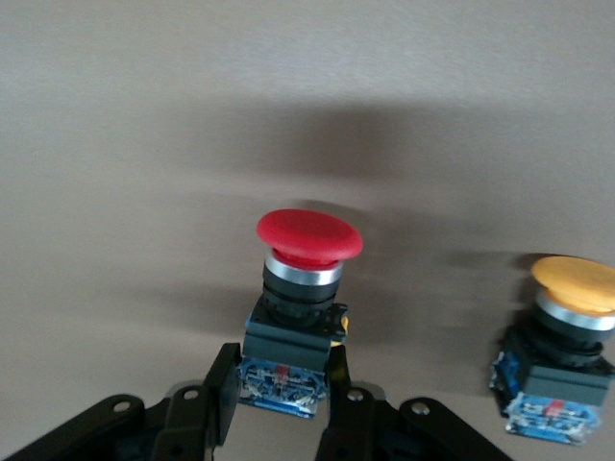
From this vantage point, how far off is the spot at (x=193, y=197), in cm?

18.7 cm.

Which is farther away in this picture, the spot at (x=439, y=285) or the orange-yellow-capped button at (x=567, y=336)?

The spot at (x=439, y=285).

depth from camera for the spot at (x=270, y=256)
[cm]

13.7 cm.

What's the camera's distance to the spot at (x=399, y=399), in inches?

8.2 in.

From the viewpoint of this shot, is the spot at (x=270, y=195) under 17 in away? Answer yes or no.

Yes.

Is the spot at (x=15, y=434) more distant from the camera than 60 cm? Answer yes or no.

No.

